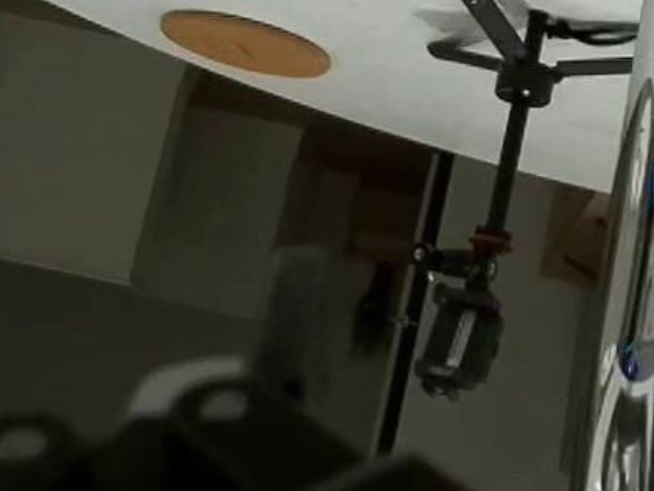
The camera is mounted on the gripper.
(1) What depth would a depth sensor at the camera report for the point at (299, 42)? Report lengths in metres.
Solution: Approx. 1.20 metres
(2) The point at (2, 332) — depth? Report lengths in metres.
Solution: Approx. 6.52 metres
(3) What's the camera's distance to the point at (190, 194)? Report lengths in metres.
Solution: Approx. 5.89 metres
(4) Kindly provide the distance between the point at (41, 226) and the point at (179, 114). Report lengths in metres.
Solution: Approx. 0.78 metres
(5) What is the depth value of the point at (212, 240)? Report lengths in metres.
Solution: Approx. 5.88 metres
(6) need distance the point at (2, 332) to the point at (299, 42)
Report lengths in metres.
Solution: Approx. 5.64 metres
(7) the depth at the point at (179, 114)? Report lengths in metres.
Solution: Approx. 5.19 metres
